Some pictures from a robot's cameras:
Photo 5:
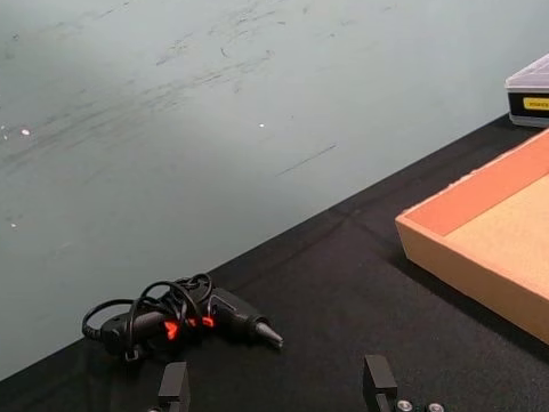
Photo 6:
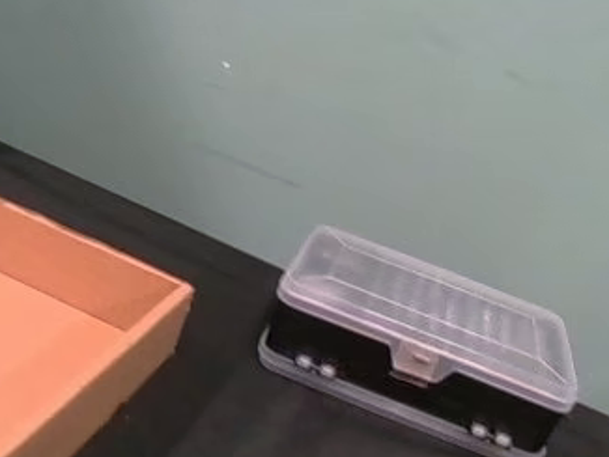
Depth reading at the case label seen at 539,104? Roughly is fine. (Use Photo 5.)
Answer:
around 470 millimetres
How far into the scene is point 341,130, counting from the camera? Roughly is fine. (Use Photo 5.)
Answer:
around 775 millimetres
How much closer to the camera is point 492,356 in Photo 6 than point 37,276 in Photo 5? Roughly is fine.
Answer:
315 millimetres
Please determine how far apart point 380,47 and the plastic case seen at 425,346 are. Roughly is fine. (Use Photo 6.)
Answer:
around 398 millimetres
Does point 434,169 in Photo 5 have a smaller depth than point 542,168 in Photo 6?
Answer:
yes
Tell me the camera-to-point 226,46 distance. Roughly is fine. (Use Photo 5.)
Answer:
around 664 millimetres
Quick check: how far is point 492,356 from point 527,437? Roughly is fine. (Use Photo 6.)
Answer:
around 44 millimetres
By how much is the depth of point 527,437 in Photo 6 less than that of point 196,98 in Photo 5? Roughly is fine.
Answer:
311 millimetres
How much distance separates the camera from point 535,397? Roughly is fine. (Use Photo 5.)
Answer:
around 235 millimetres
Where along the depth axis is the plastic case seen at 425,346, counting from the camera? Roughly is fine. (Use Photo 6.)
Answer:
around 355 millimetres
